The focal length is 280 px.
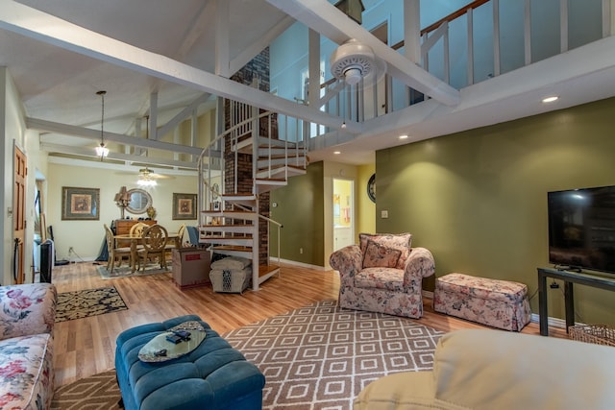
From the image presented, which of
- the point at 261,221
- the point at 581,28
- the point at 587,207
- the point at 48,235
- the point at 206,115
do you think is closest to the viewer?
the point at 587,207

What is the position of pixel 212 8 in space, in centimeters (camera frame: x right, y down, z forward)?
(-112, -233, 333)

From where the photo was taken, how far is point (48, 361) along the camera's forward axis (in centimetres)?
168

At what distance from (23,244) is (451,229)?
5.58 metres

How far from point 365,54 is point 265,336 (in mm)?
2592

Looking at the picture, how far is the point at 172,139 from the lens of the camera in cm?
896

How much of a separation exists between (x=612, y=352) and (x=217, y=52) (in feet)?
10.5

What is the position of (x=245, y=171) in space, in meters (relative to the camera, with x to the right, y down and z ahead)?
(-1.19, -0.65, 5.45)

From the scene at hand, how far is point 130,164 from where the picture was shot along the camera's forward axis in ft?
25.7

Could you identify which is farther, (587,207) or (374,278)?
(374,278)

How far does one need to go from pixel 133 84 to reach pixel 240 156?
6.50ft

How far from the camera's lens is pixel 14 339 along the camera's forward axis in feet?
5.70

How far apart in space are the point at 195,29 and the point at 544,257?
4970 millimetres

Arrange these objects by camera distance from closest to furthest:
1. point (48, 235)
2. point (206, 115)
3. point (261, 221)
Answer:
point (261, 221)
point (48, 235)
point (206, 115)

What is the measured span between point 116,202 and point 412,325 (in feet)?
26.2

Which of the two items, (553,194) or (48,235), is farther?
(48,235)

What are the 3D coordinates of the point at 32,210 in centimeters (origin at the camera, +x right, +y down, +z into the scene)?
(-452, 9, 463)

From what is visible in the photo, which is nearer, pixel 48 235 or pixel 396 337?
pixel 396 337

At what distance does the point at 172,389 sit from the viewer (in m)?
1.26

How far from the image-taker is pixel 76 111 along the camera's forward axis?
4.60 m

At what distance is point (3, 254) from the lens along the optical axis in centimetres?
265

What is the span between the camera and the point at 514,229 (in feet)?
10.7

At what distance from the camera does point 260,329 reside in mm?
2959
